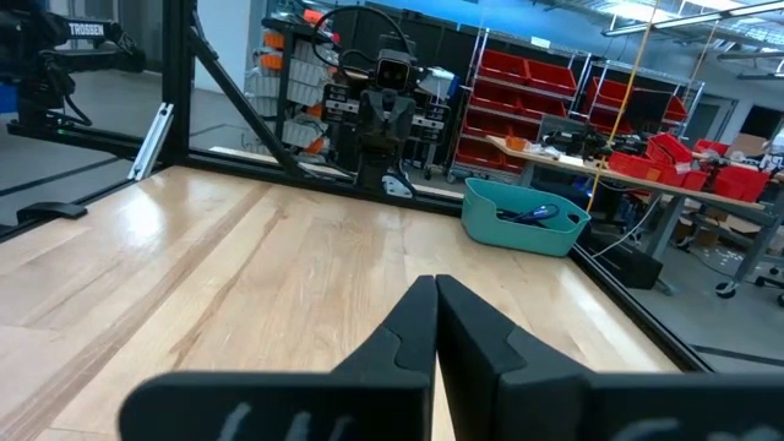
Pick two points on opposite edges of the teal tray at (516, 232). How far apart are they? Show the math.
Physical size ≈ 19.2 cm
Edge pixels: (463, 207), (581, 230)
Size in the image = sqrt((581 - 463)^2 + (230 - 207)^2) = 120 px
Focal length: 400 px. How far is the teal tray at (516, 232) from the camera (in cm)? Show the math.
Depth = focal length * physical size / size in the image = 400 * 19.2 / 120 = 64.0 cm
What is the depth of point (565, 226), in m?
0.720
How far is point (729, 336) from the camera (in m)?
2.223
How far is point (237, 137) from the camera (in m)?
3.238
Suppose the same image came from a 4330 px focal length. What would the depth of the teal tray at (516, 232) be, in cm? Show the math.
Depth = focal length * physical size / size in the image = 4330 * 19.2 / 120 = 692.8 cm
